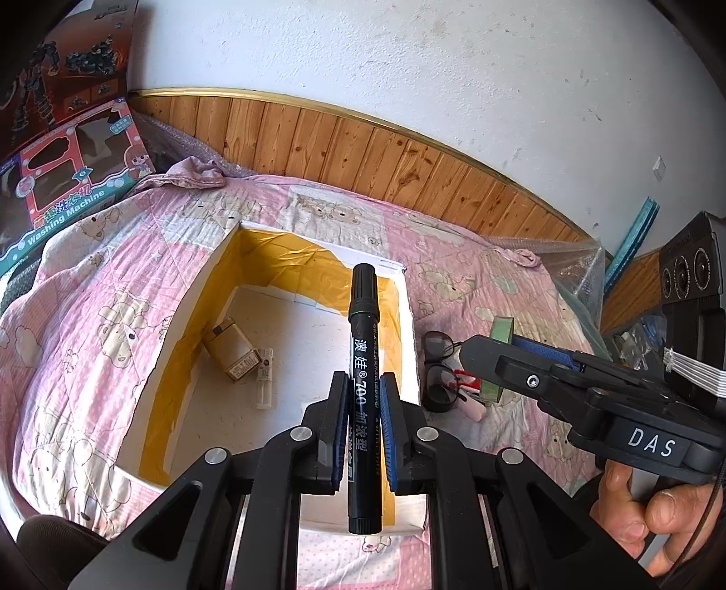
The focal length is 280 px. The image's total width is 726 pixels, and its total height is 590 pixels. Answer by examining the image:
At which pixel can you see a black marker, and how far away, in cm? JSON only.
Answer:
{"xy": [363, 363], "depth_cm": 12.3}

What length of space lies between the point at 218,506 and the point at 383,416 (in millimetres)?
69

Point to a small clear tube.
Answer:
(266, 381)

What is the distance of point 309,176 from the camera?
26.21 inches

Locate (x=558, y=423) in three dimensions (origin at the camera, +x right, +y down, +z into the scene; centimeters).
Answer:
(38.8, 23.1, 41.9)

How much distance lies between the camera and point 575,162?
1.958ft

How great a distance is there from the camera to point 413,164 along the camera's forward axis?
65.2cm

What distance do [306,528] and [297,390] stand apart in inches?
7.84

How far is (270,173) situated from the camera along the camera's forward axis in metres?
0.646

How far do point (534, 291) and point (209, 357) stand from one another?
851 millimetres

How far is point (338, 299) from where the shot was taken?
40.5cm

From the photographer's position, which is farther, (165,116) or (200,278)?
(165,116)

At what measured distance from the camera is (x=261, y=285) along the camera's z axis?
15.32 inches

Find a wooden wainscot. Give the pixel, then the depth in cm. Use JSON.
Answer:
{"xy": [363, 150], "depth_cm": 62.0}

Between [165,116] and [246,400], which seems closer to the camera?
[246,400]

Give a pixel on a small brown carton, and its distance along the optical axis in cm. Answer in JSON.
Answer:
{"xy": [232, 350], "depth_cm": 27.5}

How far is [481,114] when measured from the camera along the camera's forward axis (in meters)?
0.539

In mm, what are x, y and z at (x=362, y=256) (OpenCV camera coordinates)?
(-1, -65, 349)

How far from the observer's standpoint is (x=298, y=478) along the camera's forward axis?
2.63 inches

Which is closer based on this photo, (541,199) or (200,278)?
(200,278)

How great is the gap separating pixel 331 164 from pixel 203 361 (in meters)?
0.565

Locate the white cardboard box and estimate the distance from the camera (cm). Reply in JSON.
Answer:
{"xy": [186, 327], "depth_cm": 23.7}
